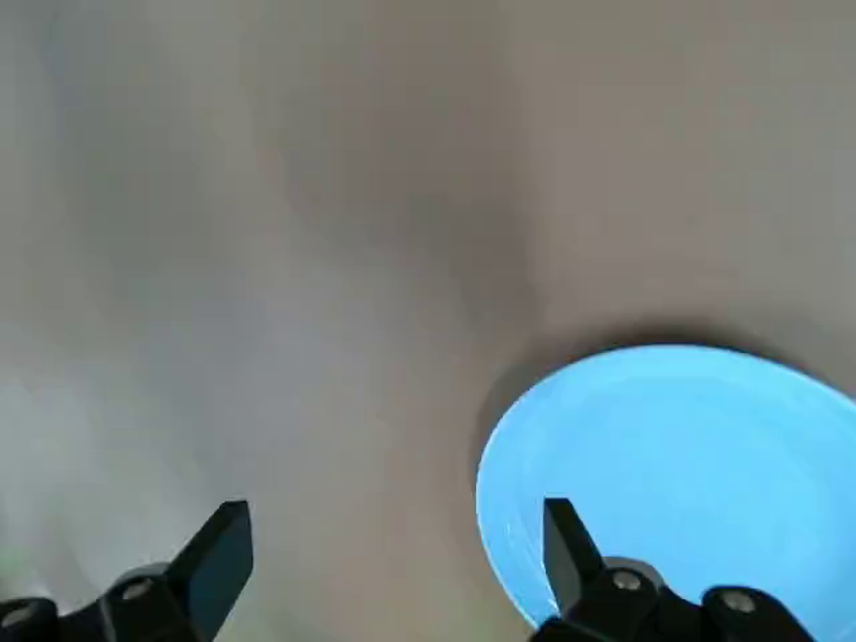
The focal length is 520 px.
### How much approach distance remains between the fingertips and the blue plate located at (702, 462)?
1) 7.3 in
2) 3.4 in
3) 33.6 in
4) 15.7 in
2) 3.4 in

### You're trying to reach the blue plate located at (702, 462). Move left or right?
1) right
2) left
1) right

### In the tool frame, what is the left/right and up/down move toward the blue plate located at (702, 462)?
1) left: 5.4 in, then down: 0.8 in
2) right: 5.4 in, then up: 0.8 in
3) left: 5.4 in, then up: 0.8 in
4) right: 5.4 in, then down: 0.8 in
4) right: 5.4 in, then down: 0.8 in

